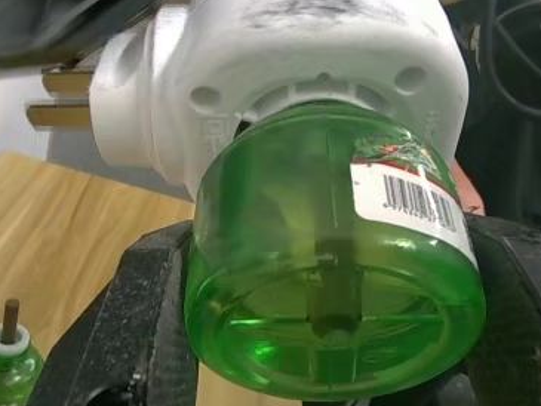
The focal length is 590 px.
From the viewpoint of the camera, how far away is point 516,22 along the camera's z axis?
286mm

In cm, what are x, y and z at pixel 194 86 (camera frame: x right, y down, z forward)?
(-1.2, -1.9, 9.4)

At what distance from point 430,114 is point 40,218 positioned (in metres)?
0.438

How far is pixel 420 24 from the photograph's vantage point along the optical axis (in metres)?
0.092

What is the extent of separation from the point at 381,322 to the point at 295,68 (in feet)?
0.132

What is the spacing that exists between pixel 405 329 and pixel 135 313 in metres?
0.037

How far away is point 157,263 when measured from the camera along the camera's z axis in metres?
0.080

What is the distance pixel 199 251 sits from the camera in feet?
0.266

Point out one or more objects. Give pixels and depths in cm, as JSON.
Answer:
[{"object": "heater", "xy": [295, 25], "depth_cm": 8.9}]

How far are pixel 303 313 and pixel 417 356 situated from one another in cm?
1.9

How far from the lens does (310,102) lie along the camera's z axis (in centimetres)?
9.2

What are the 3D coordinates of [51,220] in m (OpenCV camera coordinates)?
(-0.179, 0.014, 0.483)

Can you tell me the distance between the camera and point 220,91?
95mm

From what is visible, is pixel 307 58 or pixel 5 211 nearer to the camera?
pixel 307 58

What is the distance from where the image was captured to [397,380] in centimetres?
8.8

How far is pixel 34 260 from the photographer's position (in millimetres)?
436

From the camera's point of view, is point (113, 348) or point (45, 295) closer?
point (113, 348)

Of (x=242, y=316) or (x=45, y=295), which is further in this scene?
(x=45, y=295)
